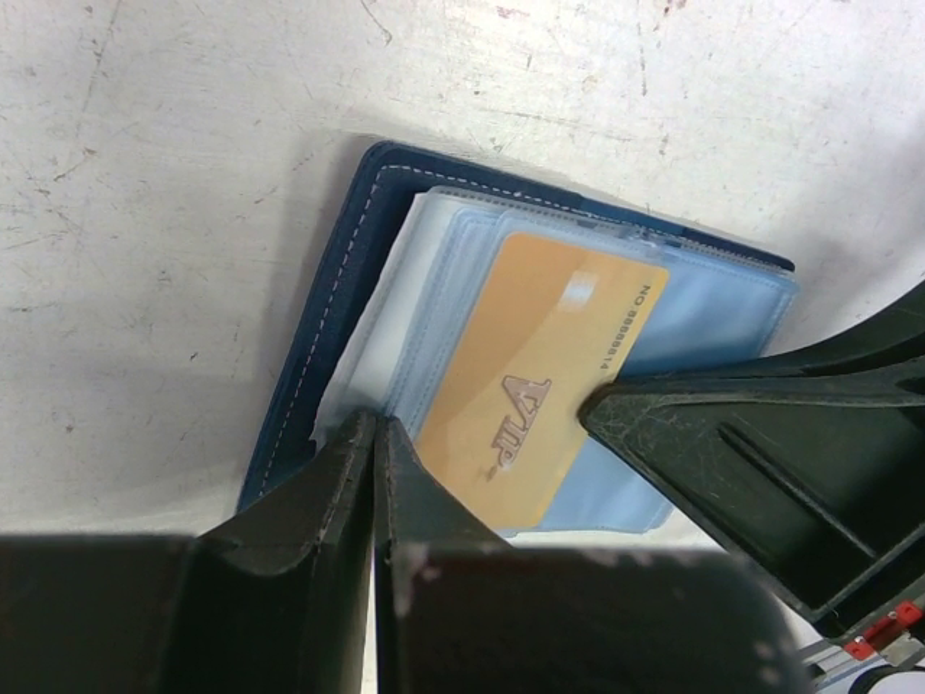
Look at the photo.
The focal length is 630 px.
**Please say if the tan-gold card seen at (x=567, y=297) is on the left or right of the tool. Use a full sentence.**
To grasp the tan-gold card seen at (x=567, y=297), the jaws have to slide right.

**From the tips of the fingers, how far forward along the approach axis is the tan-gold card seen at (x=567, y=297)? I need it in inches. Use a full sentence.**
The gripper's remaining advance to be level with the tan-gold card seen at (x=567, y=297) is 0.9 in.

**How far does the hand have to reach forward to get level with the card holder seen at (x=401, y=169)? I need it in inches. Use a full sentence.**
The approach-axis offset between the TCP and the card holder seen at (x=401, y=169) is 0.9 in.

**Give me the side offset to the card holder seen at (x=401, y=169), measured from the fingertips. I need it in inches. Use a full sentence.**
Taken left-right from the claw, the card holder seen at (x=401, y=169) is located 0.2 in right.

